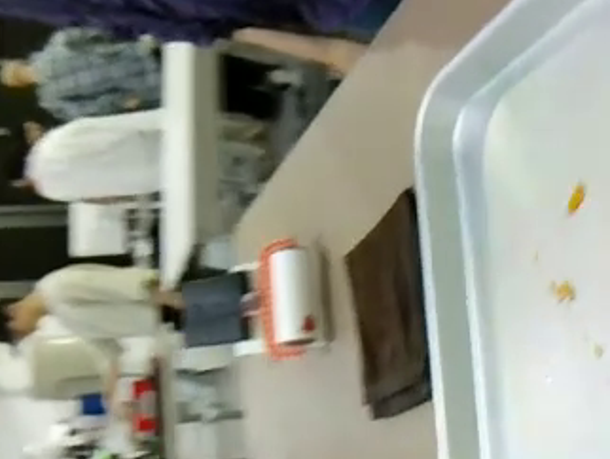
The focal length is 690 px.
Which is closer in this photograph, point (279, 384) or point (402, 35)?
point (402, 35)

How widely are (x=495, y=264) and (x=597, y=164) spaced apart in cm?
11.7

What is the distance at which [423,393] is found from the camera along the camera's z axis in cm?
53.4

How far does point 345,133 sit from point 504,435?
1.320 ft

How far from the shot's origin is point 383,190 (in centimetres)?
64.3

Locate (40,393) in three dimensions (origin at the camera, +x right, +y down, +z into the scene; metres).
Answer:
(-2.419, 1.412, 5.856)

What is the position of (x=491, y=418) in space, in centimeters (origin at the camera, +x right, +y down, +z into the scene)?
(12.5, 12.6, 44.2)

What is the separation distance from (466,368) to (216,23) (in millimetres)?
456

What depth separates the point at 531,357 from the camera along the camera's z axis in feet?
1.340

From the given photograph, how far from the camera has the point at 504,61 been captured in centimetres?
43.5

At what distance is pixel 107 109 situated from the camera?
12.918 feet

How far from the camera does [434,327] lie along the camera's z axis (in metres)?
0.476

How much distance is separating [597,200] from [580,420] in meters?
0.125

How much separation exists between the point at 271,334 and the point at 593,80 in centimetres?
50.6

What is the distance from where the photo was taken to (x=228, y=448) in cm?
324.2

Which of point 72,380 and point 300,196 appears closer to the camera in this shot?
point 300,196

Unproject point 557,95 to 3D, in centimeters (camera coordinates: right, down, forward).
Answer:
(14.8, -8.2, 38.9)

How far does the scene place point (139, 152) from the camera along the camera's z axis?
13.000 feet

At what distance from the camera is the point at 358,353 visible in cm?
68.9

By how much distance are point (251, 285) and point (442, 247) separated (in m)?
0.382

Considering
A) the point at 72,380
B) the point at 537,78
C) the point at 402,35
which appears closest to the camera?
the point at 537,78

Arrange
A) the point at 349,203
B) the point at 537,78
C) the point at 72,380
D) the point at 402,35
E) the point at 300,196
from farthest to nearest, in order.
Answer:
the point at 72,380 > the point at 300,196 > the point at 349,203 > the point at 402,35 > the point at 537,78

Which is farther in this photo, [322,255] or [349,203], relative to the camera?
[322,255]
